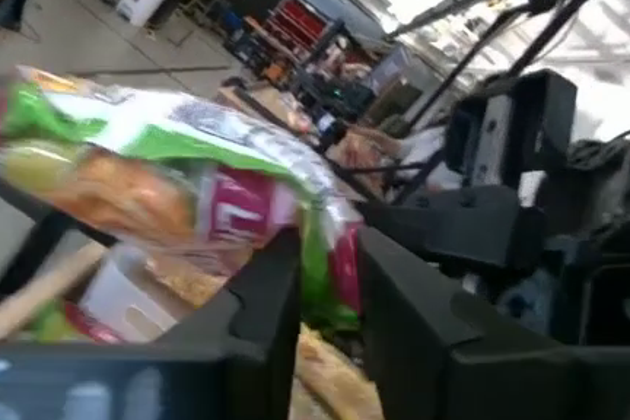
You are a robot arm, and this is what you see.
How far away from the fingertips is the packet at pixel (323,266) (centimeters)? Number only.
0.5

